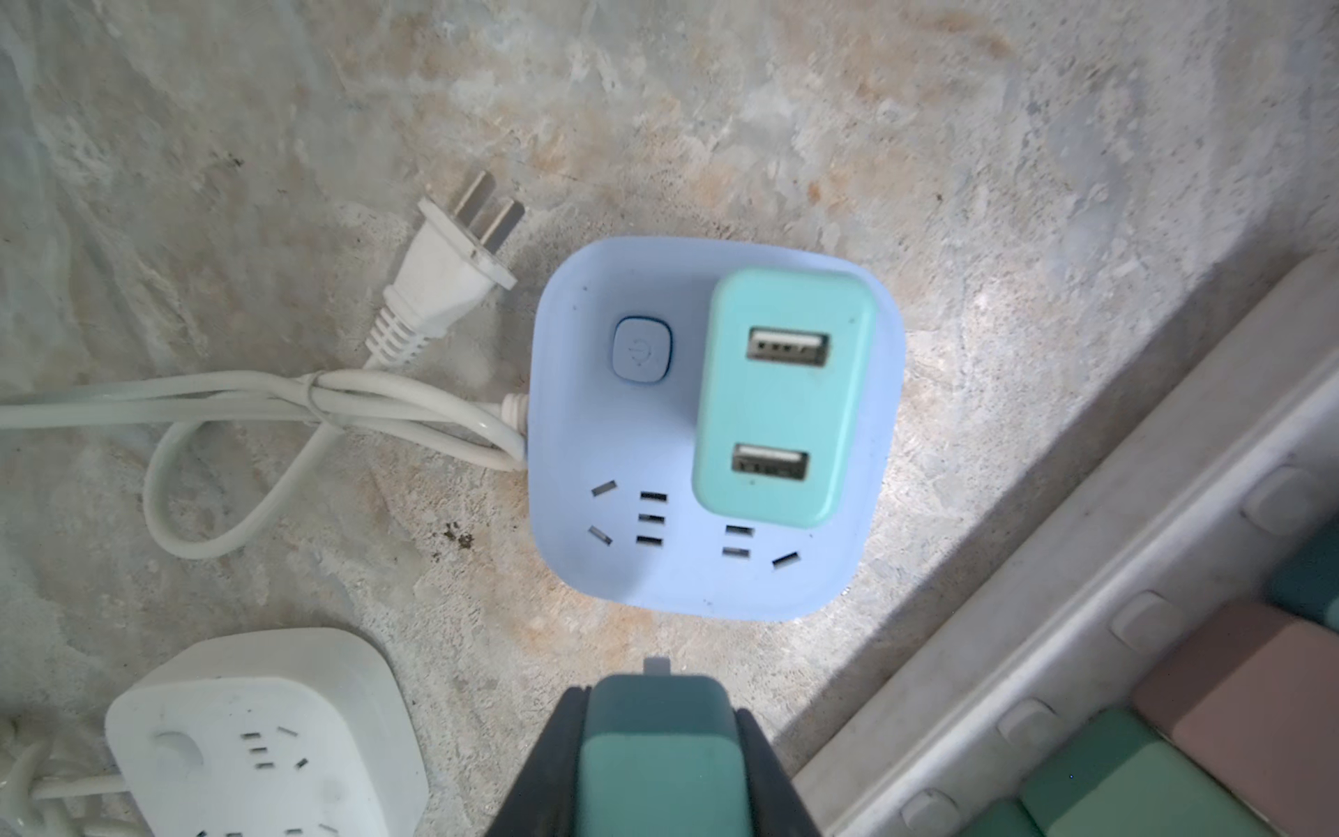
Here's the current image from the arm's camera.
As the camera sees it, getting the teal plug located at (792, 323) to the pale blue rounded socket block located at (630, 538) takes a move of 0.028 m left, 0.043 m down and 0.063 m forward.
direction to move the white power strip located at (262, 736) to reach the teal plug, left or right: right
the on-screen vertical direction for getting the pale blue rounded socket block located at (630, 538) to the white power strip is down
In terms of distance from the viewer, the teal plug is, compared with the white power strip, closer.
